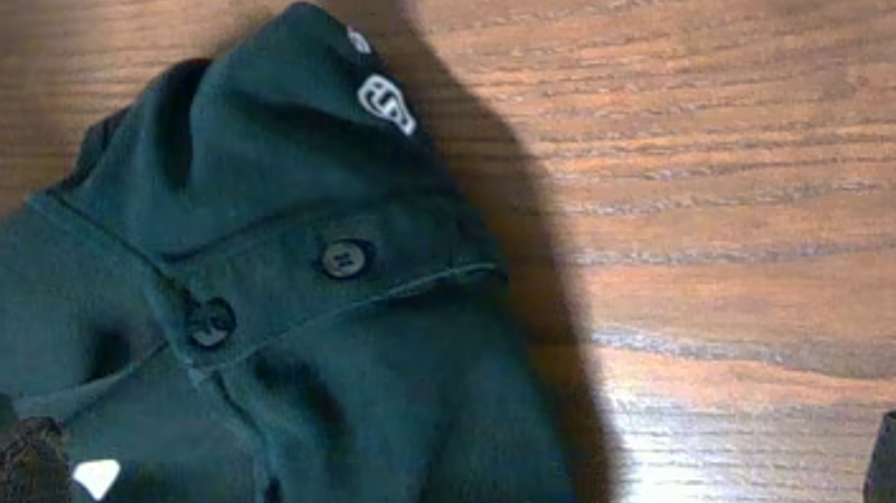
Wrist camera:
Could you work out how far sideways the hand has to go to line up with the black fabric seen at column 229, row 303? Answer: 7.3 centimeters left, approximately.
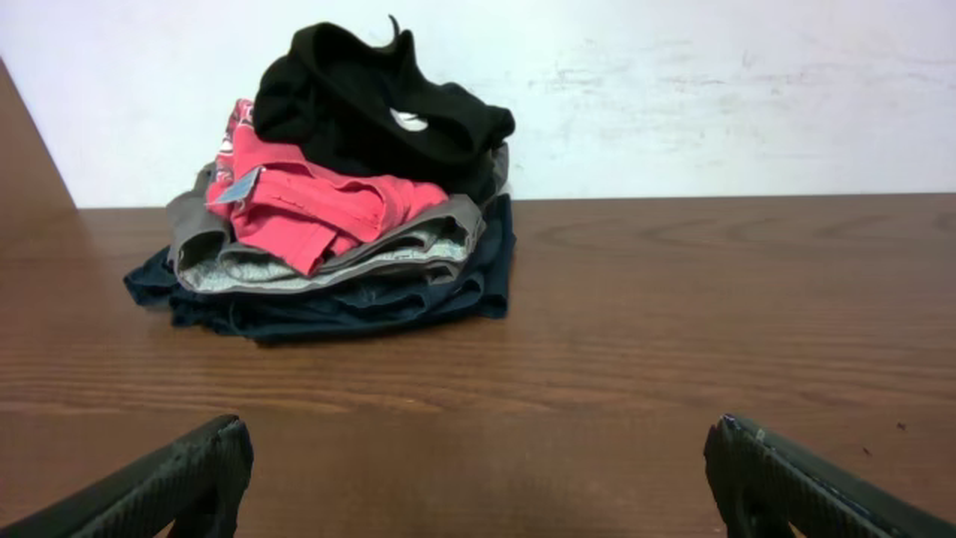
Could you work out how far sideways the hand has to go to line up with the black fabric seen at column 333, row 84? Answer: 10.1 centimeters left, approximately.
